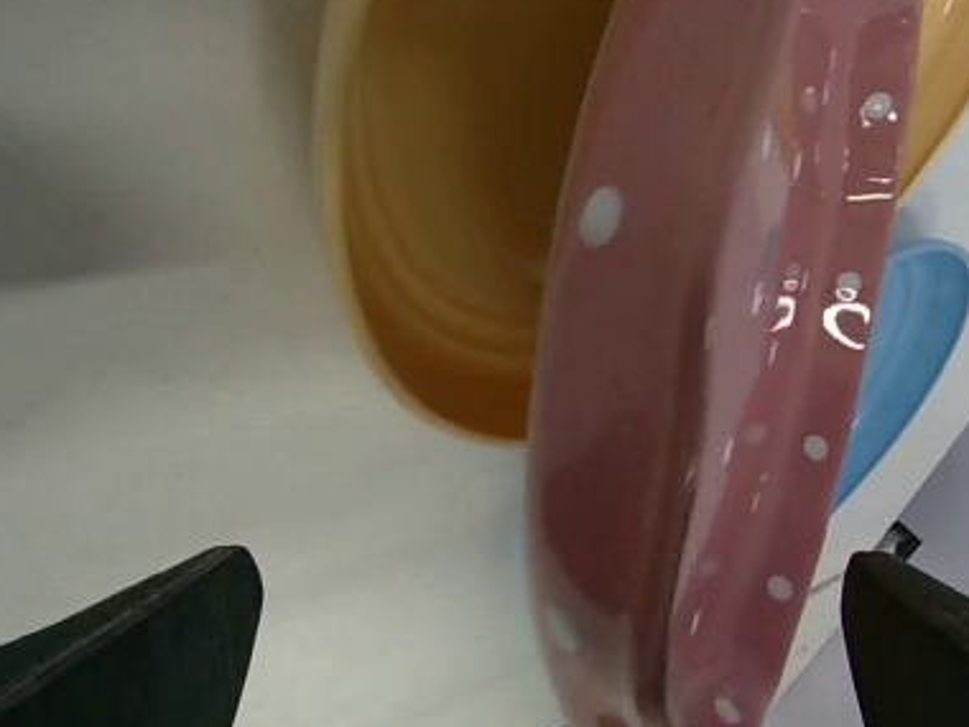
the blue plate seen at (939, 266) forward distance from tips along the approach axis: 20.0 centimetres.
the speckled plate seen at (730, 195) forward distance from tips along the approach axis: 0.9 centimetres.
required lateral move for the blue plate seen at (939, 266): Right.
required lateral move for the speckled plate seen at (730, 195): Right.
